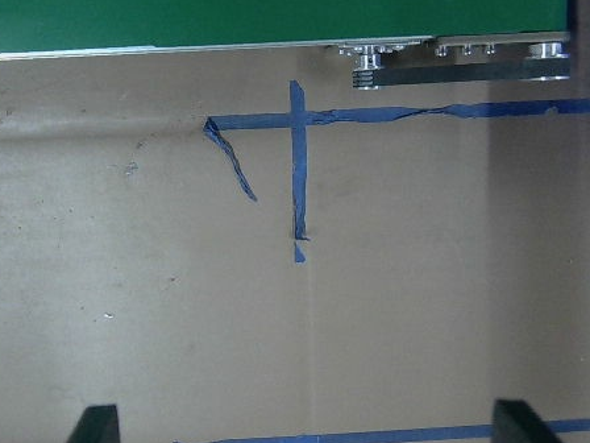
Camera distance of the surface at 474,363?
Close to 0.473 m.
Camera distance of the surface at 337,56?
Close to 0.421 m.
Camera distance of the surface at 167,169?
Close to 0.425 m.
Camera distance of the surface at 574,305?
Close to 0.471 m.
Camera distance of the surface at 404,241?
Close to 0.451 m.
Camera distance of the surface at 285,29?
Close to 0.345 m.
